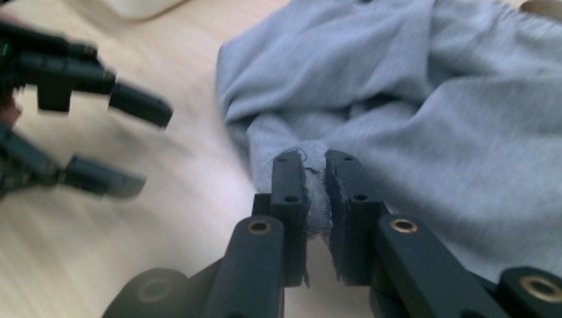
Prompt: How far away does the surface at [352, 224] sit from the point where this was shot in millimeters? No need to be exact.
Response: 81

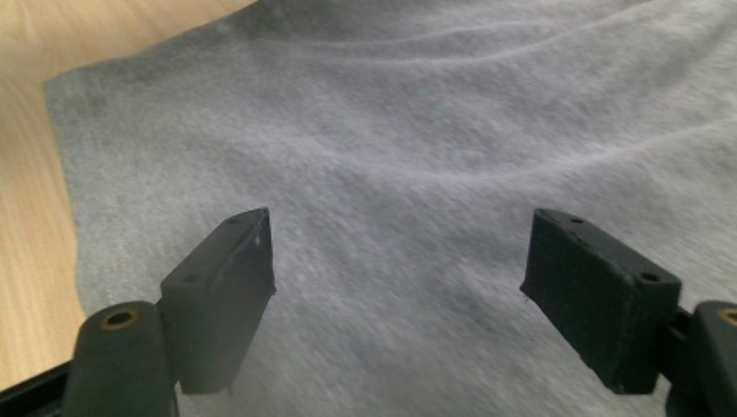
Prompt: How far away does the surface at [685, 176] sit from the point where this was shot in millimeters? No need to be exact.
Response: 158

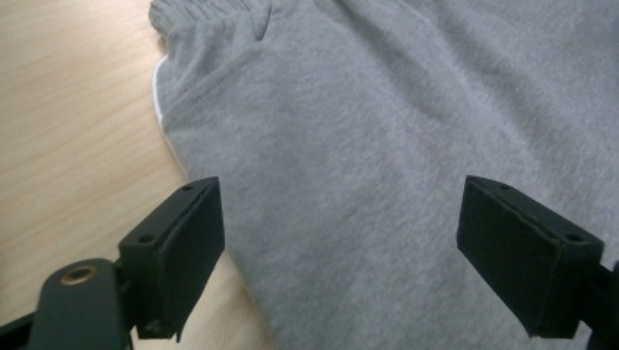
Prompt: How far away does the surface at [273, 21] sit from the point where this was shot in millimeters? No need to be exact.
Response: 198

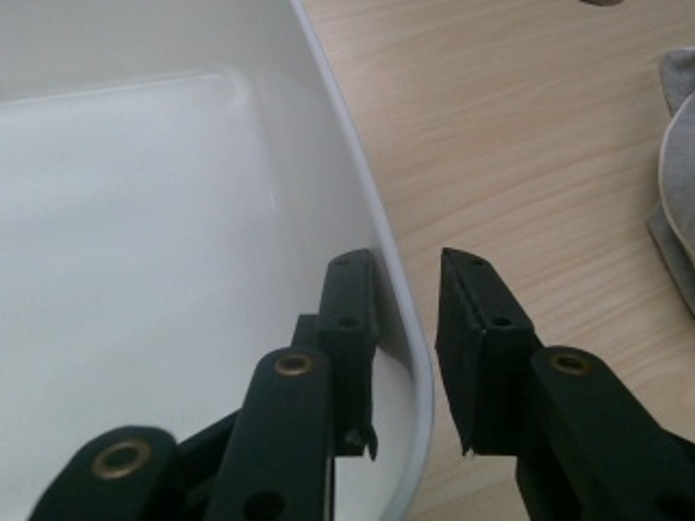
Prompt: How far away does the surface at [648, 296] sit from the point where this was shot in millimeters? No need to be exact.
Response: 204

